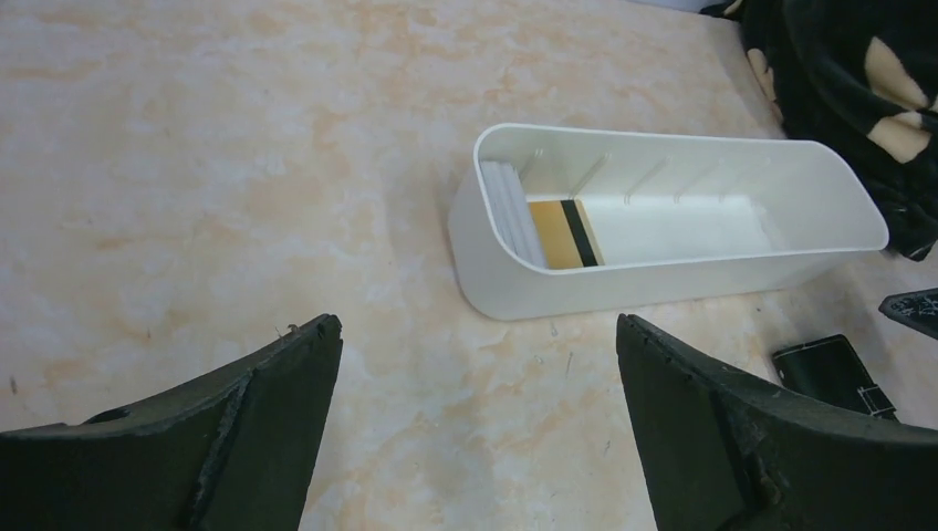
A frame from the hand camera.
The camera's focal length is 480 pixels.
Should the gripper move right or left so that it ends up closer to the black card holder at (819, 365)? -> right
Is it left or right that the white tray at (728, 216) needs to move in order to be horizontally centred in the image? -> left
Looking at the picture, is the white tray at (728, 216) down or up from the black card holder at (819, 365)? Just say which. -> up
